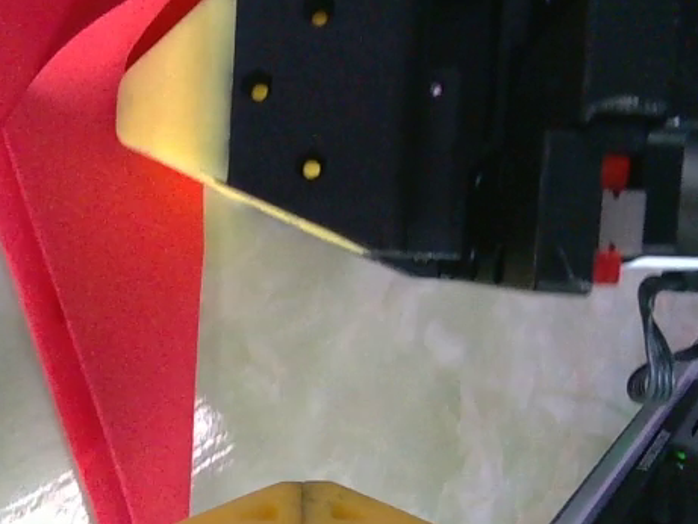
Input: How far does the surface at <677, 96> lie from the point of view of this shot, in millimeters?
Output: Approximately 89 millimeters.
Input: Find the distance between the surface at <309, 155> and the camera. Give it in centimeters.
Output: Depth: 11.0 centimeters.
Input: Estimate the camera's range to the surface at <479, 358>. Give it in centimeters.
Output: Somewhere near 24.1 centimeters.
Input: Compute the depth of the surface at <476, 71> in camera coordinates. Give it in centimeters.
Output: The surface at <476, 71> sits about 11.9 centimeters away.
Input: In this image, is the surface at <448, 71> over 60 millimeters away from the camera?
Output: Yes.
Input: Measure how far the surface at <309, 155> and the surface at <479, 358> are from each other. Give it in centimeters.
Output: I get 15.5 centimeters.
